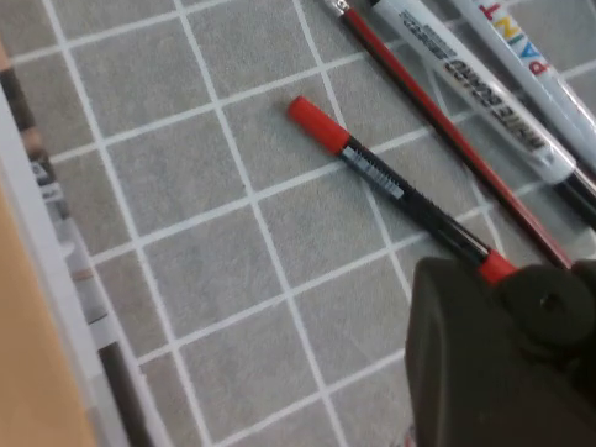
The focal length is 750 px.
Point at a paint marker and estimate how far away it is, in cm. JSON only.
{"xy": [513, 58], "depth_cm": 32.0}
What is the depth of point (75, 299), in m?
0.240
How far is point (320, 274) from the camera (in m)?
0.290
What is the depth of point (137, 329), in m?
0.268
